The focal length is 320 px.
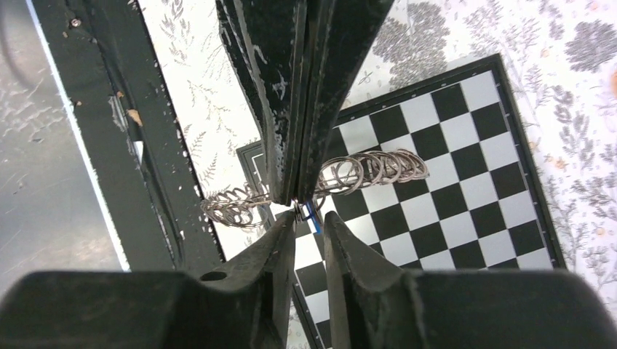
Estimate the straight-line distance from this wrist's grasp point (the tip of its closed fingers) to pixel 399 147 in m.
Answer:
0.237

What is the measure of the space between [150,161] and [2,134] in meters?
0.194

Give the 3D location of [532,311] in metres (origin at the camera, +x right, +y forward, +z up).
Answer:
(0.022, 0.031, -0.013)

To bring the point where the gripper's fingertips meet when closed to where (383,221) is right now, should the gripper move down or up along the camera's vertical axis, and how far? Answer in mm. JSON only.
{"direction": "down", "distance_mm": 32}

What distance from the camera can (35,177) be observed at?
1.305 ft

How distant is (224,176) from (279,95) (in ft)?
1.021

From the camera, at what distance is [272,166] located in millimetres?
114

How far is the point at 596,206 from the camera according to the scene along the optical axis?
1.230 feet

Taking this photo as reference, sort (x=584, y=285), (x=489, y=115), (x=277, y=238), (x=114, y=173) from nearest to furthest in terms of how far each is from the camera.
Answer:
(x=584, y=285)
(x=277, y=238)
(x=489, y=115)
(x=114, y=173)

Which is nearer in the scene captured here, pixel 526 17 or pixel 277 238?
pixel 277 238

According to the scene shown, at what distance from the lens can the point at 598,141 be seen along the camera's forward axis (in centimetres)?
36.9

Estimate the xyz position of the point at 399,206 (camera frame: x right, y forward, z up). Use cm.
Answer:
(10.1, 36.3, -3.3)

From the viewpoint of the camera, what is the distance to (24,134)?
0.394m

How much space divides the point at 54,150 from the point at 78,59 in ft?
0.386

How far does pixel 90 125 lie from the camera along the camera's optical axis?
38.8cm

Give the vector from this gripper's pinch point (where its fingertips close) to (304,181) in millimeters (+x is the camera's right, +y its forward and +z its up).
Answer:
(-2, -32, 17)

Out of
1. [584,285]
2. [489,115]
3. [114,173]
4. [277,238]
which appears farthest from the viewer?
[114,173]

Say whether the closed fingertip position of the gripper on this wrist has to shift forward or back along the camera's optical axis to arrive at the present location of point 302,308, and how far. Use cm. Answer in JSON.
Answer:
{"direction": "forward", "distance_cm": 23.0}

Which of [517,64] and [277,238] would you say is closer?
[277,238]

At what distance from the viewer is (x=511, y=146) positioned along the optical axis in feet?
1.160

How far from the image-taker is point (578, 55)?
0.362 m

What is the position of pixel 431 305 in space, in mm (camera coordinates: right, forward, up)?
(13, 33, -14)

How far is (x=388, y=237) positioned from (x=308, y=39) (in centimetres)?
31.3

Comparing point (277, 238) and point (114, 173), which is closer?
point (277, 238)

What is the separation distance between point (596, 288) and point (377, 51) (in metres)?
0.395

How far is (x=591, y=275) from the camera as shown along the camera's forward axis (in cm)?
38.2

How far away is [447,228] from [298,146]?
1.017 feet
